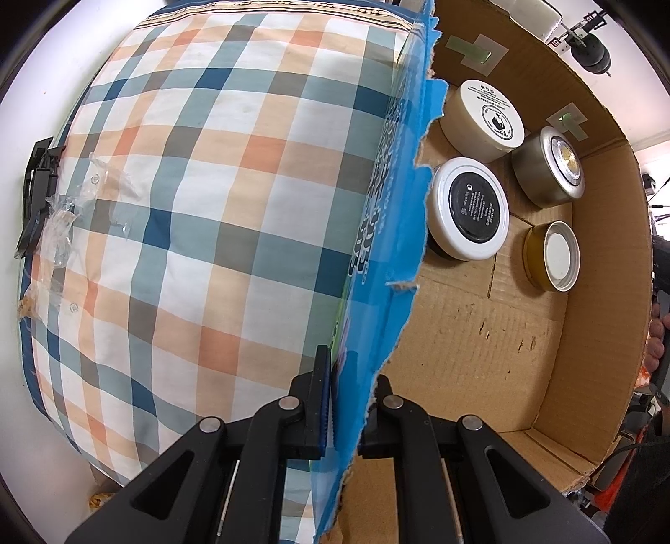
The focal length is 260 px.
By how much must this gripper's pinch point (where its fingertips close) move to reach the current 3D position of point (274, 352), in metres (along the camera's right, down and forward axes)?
(-0.044, 0.013, 0.042)

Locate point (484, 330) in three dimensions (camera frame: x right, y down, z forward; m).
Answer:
(0.121, 0.038, 0.184)

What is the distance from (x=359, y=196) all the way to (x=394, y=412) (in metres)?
0.146

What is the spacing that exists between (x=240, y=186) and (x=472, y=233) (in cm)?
16.8

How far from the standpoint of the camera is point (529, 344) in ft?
0.625

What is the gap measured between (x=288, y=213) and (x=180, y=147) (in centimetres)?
11.5

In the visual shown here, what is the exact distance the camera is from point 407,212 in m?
0.061

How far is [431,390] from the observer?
0.179 metres

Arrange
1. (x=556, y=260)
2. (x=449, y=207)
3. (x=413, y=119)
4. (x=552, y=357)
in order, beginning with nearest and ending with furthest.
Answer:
1. (x=413, y=119)
2. (x=449, y=207)
3. (x=556, y=260)
4. (x=552, y=357)

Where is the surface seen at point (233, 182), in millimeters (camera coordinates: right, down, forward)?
(-76, -75, 167)

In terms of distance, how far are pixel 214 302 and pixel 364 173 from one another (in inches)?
5.64

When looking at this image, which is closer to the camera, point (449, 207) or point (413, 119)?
point (413, 119)

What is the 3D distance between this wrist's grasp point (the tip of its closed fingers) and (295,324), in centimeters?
5.2

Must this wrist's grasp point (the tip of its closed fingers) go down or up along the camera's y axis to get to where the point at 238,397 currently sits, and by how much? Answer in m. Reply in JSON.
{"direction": "down", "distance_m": 0.050}

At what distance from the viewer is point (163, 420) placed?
164 millimetres

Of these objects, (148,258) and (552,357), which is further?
(552,357)

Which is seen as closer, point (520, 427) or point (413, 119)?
point (413, 119)

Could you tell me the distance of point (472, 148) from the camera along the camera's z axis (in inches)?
6.55

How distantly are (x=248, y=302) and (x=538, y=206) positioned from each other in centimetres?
28.3

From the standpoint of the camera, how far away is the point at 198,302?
0.545 ft

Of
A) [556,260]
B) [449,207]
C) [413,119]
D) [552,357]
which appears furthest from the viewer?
[552,357]

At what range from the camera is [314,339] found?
17.5cm

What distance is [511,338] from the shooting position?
0.188 meters

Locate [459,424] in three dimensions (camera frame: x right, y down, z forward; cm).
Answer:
(3.8, 4.4, 6.5)

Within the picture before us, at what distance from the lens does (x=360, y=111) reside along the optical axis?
17.5 cm

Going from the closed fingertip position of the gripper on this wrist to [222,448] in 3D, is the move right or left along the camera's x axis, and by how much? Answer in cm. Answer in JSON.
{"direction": "left", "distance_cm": 3.4}

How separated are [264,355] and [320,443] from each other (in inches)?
4.60
